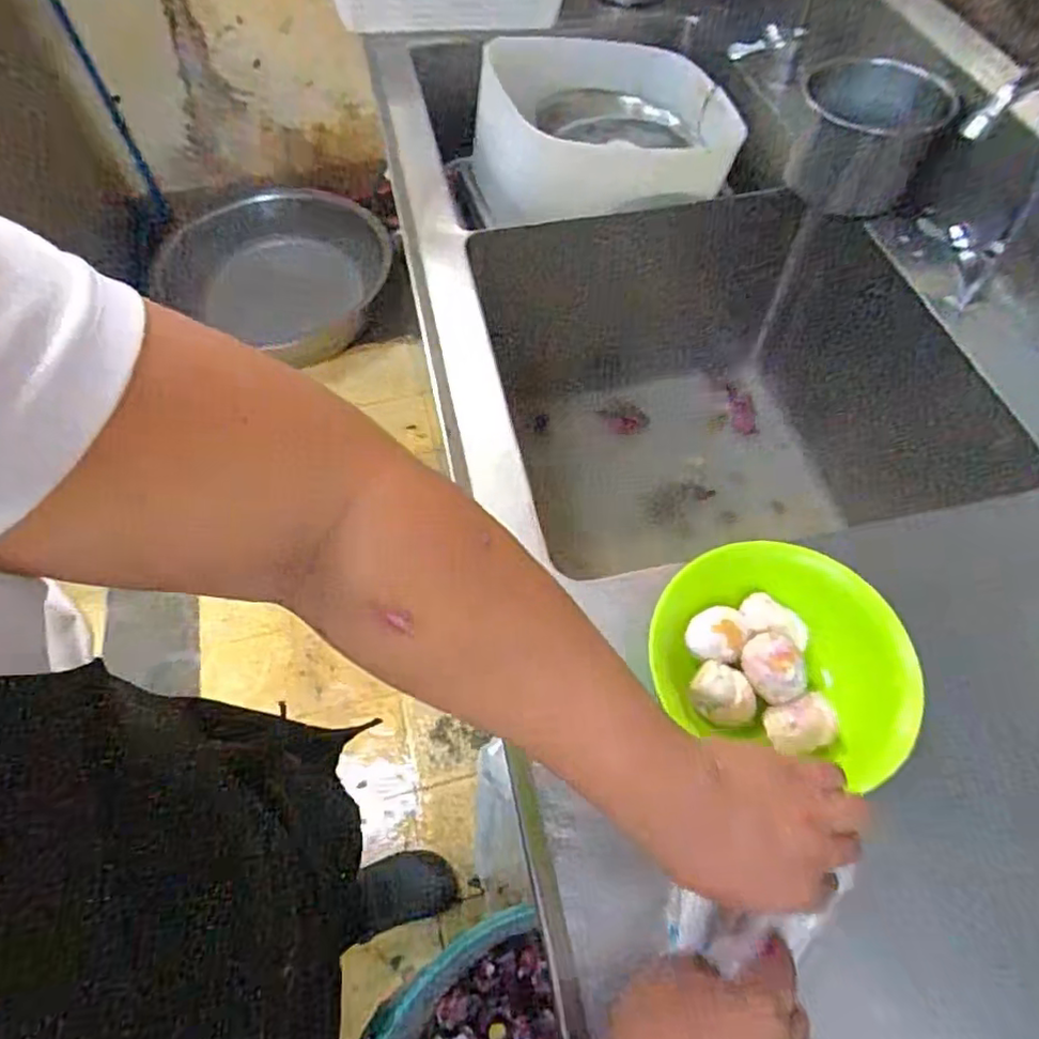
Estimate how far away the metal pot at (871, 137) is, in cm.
85.5
